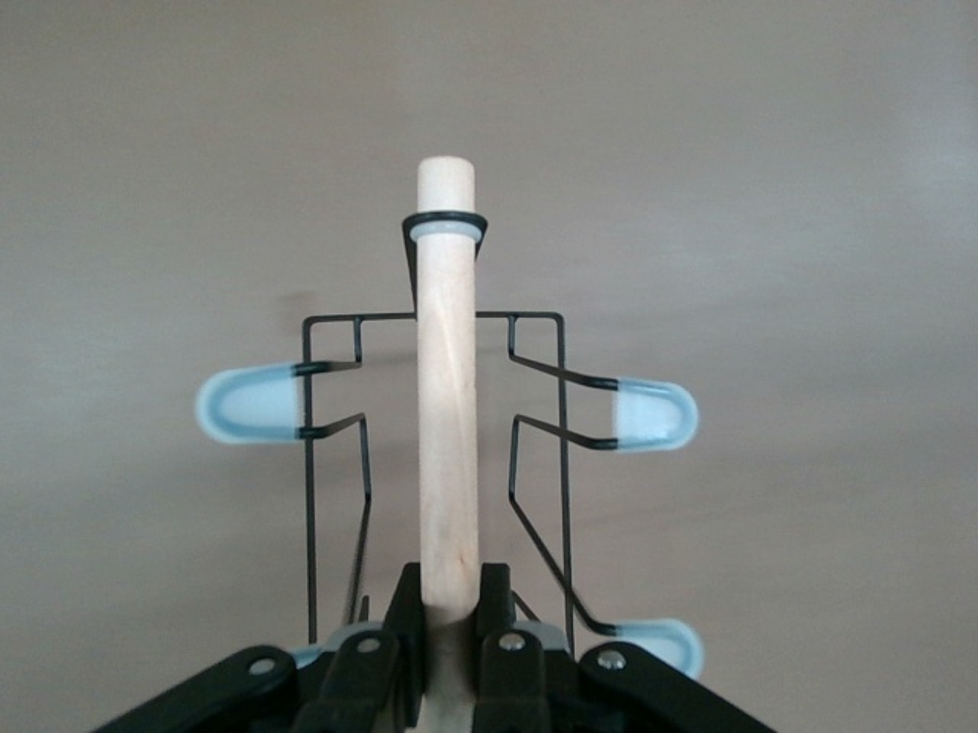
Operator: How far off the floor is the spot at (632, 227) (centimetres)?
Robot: 0.0
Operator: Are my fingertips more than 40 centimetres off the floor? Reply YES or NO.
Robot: NO
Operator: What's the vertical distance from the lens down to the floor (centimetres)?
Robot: 42.5
